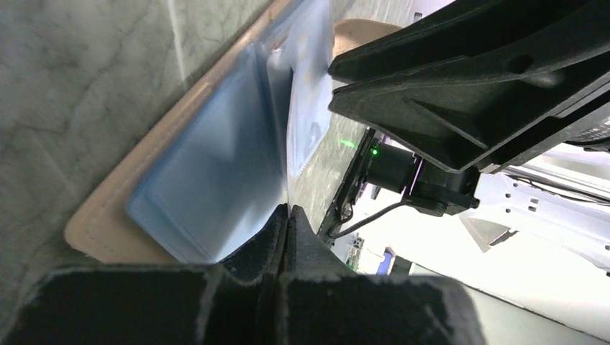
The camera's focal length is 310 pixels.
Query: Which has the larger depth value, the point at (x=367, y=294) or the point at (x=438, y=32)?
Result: The point at (x=438, y=32) is the more distant one.
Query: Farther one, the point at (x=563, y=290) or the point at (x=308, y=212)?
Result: I'd go with the point at (x=563, y=290).
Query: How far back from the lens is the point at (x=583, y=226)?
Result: The point at (x=583, y=226) sits about 36.6 cm away.
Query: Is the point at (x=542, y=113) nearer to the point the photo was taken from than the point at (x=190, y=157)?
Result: no
